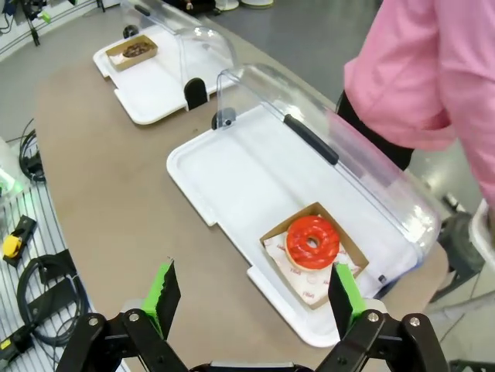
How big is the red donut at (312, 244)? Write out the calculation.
True size ~ 9.1 cm
Edge pixels: (312, 215), (312, 269)
Size in pixels = 269 - 215 = 54 px
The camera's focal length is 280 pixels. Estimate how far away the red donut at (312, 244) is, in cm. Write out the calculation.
Distance from the camera = focal length * true size / size in pixels = 280 * 9.1 / 54 = 47.2 cm
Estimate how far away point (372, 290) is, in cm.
41.3
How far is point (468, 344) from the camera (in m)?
1.061
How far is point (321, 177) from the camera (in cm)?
54.7
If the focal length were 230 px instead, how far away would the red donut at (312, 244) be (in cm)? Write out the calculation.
Distance from the camera = focal length * true size / size in pixels = 230 * 9.1 / 54 = 38.8 cm
